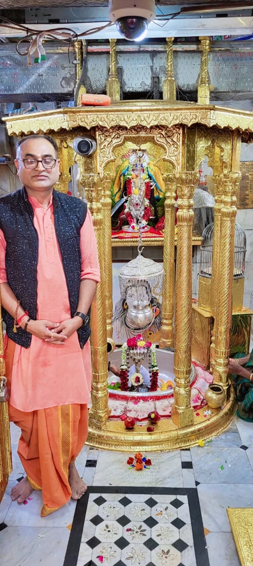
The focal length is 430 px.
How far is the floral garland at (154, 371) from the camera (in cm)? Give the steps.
Endpoints: (154, 345), (154, 391)
Physical size ≈ 37.6 cm
Apparent size = 391 - 345 = 46 px
Depth = focal length · physical size / apparent size = 430 · 37.6 / 46 = 351.5 cm
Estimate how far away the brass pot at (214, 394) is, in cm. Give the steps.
Endpoints: (215, 383), (215, 409)
Physical size ≈ 19.7 cm
Apparent size = 409 - 383 = 26 px
Depth = focal length · physical size / apparent size = 430 · 19.7 / 26 = 325.8 cm
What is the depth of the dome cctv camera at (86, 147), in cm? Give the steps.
Endpoints: (72, 146), (96, 146)
Physical size ≈ 14.1 cm
Apparent size = 96 - 72 = 24 px
Depth = focal length · physical size / apparent size = 430 · 14.1 / 24 = 252.6 cm
